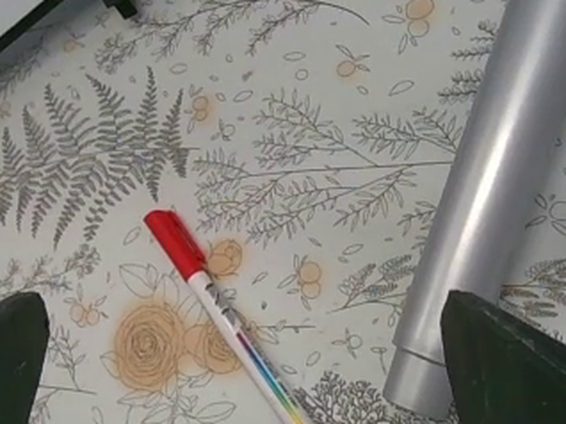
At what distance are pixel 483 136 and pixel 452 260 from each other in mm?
48

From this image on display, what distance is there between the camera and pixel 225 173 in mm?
341

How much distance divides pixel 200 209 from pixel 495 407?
0.239 metres

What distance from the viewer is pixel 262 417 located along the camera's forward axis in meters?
0.303

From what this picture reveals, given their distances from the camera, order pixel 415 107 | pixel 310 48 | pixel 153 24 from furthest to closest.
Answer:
pixel 153 24 > pixel 310 48 > pixel 415 107

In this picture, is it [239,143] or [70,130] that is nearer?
[239,143]

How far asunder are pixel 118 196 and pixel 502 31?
0.665 ft

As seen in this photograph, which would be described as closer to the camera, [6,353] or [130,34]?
[6,353]

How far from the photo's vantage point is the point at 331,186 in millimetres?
317

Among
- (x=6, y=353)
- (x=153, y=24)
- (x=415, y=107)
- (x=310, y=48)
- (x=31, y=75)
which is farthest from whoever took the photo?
(x=31, y=75)

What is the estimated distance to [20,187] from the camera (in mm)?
394

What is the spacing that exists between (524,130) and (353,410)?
5.07 inches

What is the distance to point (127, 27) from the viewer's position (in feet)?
1.285

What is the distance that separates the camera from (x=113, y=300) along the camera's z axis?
34.9cm

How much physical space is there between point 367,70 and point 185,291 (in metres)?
0.134

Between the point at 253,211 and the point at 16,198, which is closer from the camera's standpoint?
the point at 253,211

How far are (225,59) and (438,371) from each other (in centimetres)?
19.1

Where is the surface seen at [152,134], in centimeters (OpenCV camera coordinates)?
(-6.9, -4.1, 36.5)

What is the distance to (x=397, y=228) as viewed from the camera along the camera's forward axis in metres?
0.300

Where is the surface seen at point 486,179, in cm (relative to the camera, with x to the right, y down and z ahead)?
(7.4, -1.2, 26.0)

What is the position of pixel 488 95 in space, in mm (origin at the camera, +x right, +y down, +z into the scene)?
(78, -44, 270)

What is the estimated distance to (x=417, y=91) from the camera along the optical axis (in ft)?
1.023

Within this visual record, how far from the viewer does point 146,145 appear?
365mm
